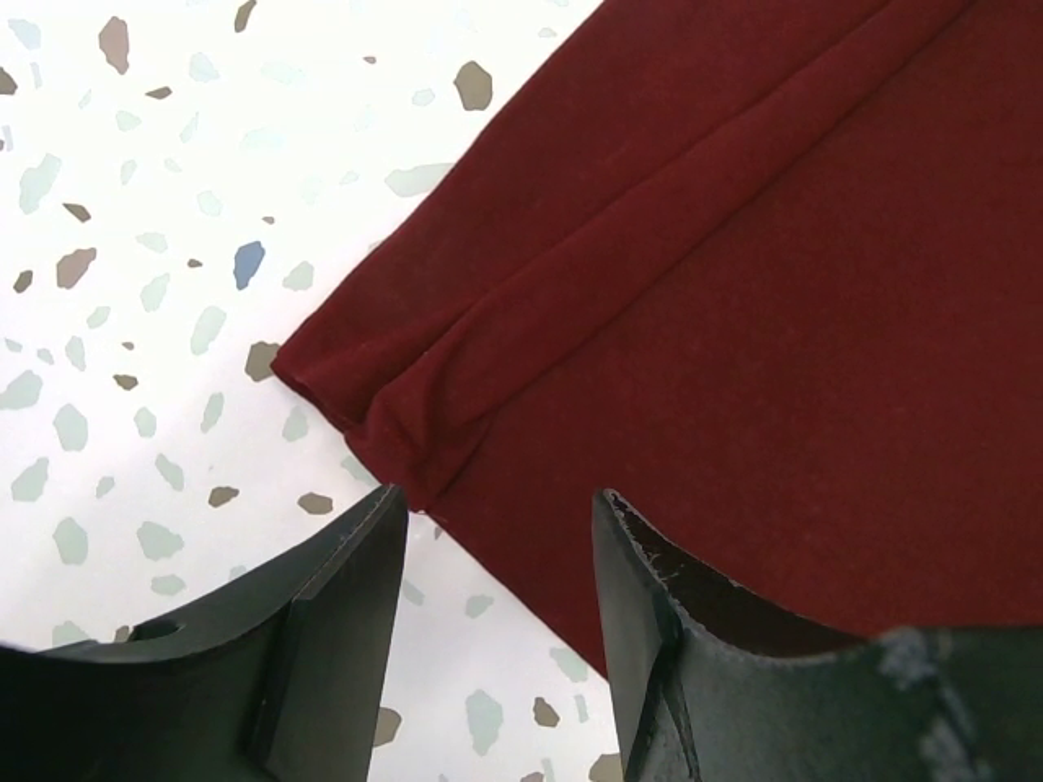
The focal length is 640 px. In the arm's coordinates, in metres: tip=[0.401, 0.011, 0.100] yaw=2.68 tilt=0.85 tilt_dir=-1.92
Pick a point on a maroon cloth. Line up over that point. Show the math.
Maroon cloth: pixel (722, 281)
Where the gripper would land: (536, 463)
Offset right in the image ≈ 0.067 m
Offset up in the image ≈ 0.067 m
Image right, in the arm's axes = (cos(yaw), sin(yaw)) = (cos(2.68), sin(2.68)) = (-0.895, 0.445)
Image up, in the arm's axes = (-sin(yaw), cos(yaw)) = (-0.445, -0.895)
Move = offset right × image right + offset up × image up = 0.067 × (-0.895, 0.445) + 0.067 × (-0.445, -0.895) = (-0.090, -0.030) m
New position = tip + move = (0.401, 0.011) + (-0.090, -0.030) = (0.311, -0.019) m
Distance to move = √((-0.090)² + (-0.030)²) = 0.095 m
Lined up before the move (within 0.02 m)? 0.095 ≥ 0.02, so no
